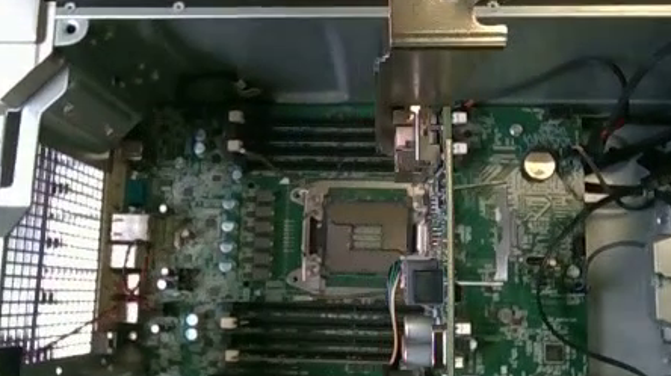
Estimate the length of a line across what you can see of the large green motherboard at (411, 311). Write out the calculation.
True size ≈ 29.0 cm
Endpoints: (142, 320), (584, 306)
Size in the image = √((584 - 142)² + (320 - 306)²) = 442 px
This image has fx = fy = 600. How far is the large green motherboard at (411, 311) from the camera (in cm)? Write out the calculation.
Depth = focal length × true size / size in the image = 600 × 29.0 / 442 = 39.4 cm
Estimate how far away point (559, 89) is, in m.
0.370
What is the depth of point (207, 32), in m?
0.287
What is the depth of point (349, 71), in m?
0.350
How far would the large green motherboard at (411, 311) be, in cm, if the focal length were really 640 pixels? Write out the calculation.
Depth = focal length × true size / size in the image = 640 × 29.0 / 442 = 42.0 cm
